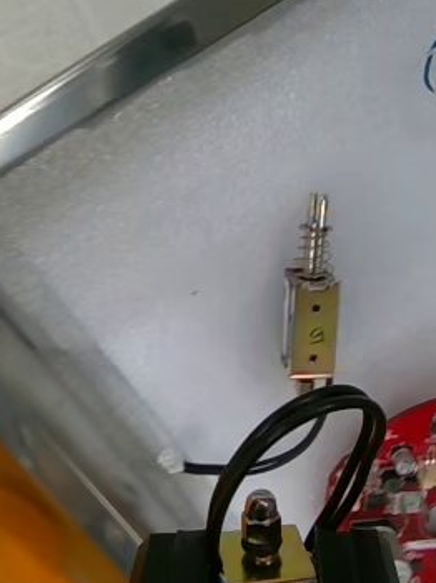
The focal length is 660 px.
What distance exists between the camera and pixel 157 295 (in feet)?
0.643

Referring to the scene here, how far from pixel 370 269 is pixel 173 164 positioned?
68 millimetres

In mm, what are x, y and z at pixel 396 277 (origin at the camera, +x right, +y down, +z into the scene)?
(56, -4, 202)

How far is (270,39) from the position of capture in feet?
0.576

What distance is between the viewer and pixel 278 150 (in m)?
0.185

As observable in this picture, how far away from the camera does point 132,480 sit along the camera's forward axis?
204mm

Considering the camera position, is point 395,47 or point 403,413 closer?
point 395,47

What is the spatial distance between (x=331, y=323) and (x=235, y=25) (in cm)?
8.6

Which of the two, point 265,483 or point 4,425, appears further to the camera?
point 265,483

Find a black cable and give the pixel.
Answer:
(300,418)

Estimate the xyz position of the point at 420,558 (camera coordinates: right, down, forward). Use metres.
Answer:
(0.073, 0.095, 0.236)

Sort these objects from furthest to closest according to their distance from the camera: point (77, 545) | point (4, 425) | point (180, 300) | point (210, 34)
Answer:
point (77, 545), point (180, 300), point (4, 425), point (210, 34)

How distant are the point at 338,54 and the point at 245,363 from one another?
97 millimetres

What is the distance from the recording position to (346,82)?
18.1 cm

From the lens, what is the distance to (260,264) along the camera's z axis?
19.6cm

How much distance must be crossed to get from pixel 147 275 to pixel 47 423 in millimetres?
49

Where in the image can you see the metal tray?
[218,19]

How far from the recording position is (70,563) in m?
0.220

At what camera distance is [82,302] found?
194mm
